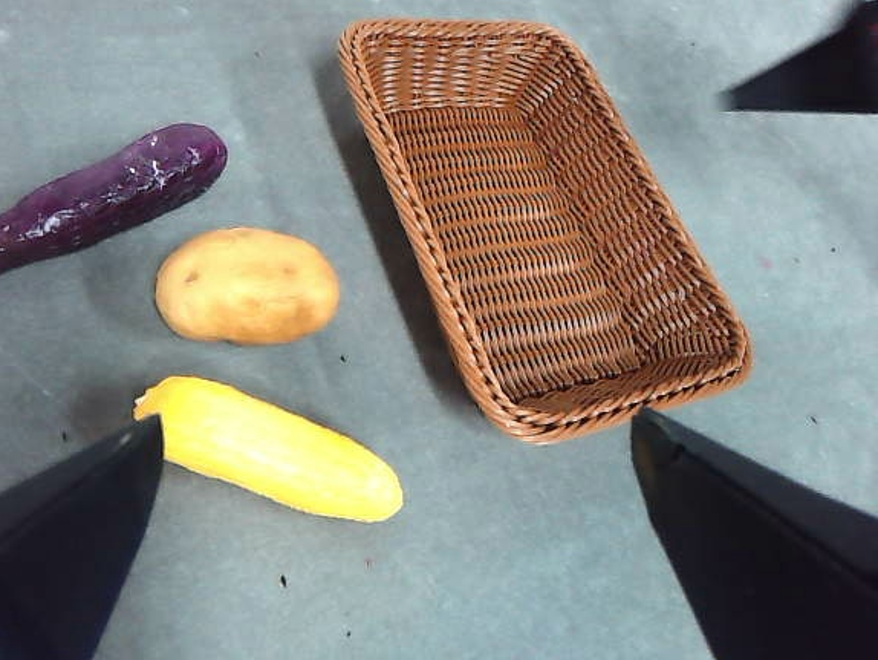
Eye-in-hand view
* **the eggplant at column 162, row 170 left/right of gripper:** Left.
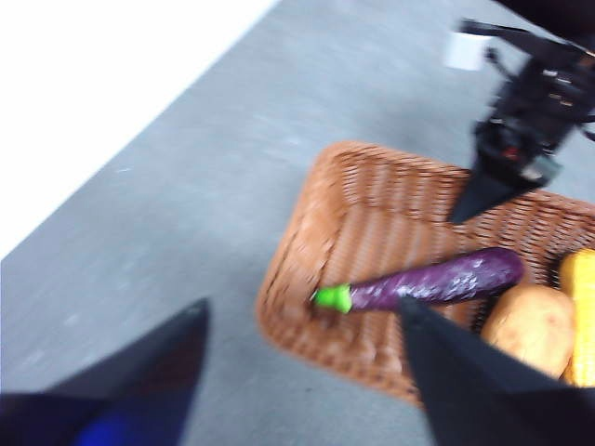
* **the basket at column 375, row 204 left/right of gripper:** Right.
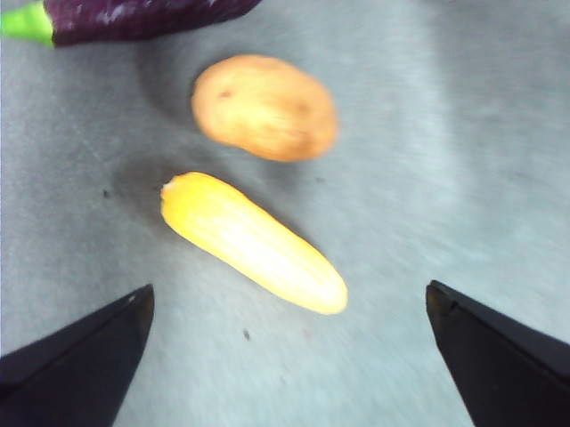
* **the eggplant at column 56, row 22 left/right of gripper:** Left.
